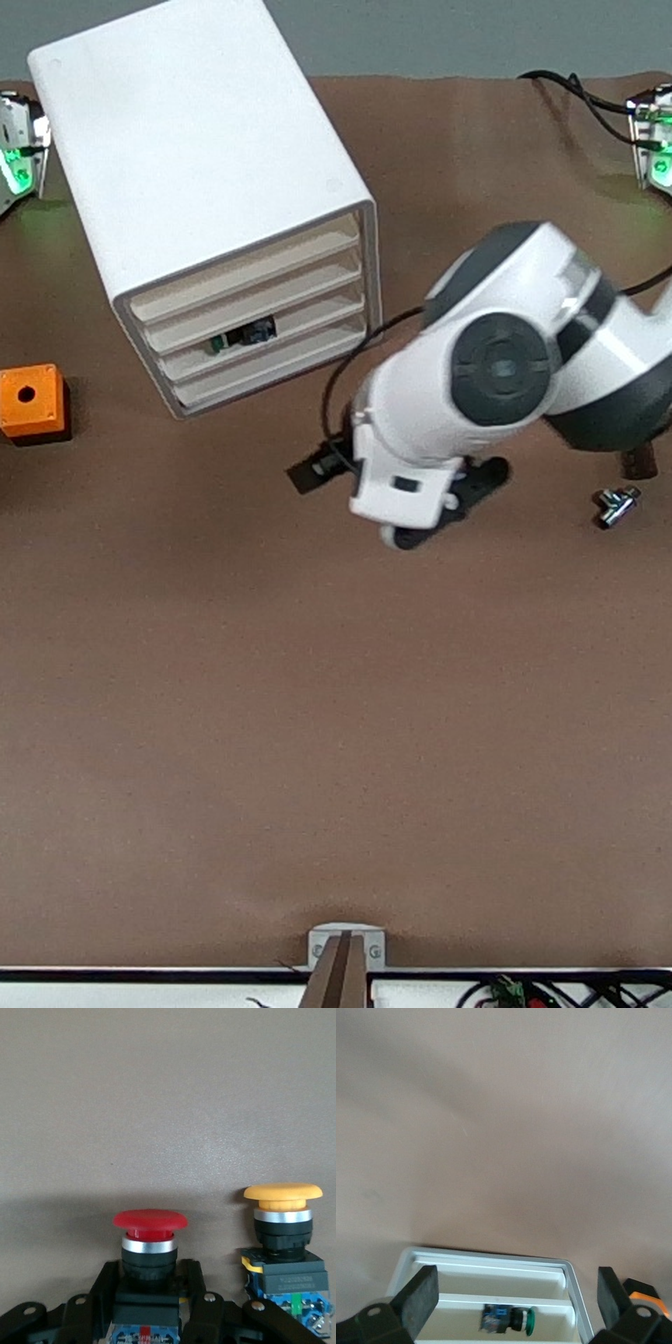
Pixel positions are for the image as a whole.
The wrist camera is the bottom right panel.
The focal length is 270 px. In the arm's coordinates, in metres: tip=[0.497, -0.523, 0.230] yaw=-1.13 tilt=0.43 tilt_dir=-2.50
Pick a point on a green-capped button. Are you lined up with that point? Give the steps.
Green-capped button: at (512, 1319)
Where the gripper would land: (510, 1141)
Gap right in the image ≈ -0.014 m
Gap up in the image ≈ -0.234 m
Image right, in the arm's axes = (cos(yaw), sin(yaw)) = (cos(-1.13), sin(-1.13)) = (0.427, -0.904)
Image up, in the arm's axes = (-sin(yaw), cos(yaw)) = (0.904, 0.427)
Move = gap right * image right + gap up * image up = -0.014 * (0.427, -0.904) + (-0.234) * (0.904, 0.427) = (-0.218, -0.087) m
New position = tip + move = (0.497, -0.523) + (-0.218, -0.087) = (0.279, -0.610) m
Length of the move = sqrt((-0.218)^2 + (-0.087)^2) = 0.235 m
Lined up (within 0.02 m)? 0.235 >= 0.02, so no
